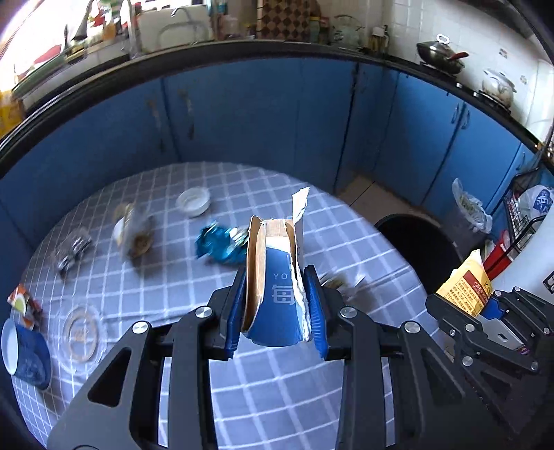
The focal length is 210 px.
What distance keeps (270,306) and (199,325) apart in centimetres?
3.8

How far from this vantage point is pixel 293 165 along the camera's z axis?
2.340 feet

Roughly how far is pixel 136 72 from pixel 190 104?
5.16 inches

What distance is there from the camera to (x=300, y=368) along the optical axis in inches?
5.36

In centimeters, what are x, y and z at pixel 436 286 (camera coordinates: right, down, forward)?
(33.9, 13.4, 34.4)

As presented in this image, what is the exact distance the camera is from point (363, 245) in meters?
0.214

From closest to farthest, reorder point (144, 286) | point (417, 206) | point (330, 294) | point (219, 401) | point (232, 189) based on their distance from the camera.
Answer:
point (330, 294)
point (219, 401)
point (144, 286)
point (232, 189)
point (417, 206)

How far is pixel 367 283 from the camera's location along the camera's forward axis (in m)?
0.184

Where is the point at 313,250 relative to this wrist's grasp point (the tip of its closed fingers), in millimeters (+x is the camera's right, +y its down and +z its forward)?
(37, -8, 80)

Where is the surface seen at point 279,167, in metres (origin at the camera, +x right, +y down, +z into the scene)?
(0.011, -0.177, 0.660)

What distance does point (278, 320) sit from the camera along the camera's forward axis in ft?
0.309

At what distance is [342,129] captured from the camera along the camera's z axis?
827 millimetres

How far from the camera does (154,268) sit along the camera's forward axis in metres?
0.189

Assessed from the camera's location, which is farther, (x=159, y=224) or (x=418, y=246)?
(x=418, y=246)

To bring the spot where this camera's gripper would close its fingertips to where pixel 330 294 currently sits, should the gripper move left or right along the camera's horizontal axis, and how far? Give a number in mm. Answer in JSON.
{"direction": "right", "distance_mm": 24}

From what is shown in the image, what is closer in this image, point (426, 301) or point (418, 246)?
point (426, 301)

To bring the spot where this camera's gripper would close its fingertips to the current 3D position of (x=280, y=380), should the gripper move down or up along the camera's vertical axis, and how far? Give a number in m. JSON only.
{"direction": "down", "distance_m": 0.083}

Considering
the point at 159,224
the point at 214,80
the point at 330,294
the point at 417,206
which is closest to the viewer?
the point at 330,294

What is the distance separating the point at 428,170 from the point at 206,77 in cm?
115.7

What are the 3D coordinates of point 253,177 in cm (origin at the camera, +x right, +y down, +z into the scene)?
(-3.1, -6.2, 28.5)

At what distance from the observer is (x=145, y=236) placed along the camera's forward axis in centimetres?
18.7

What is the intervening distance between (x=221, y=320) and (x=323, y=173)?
918mm

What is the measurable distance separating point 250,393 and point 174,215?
0.207 meters

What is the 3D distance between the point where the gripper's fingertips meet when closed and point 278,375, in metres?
0.080

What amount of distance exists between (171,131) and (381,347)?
0.426 meters

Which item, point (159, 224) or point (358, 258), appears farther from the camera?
point (159, 224)

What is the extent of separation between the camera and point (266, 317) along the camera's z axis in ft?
0.311
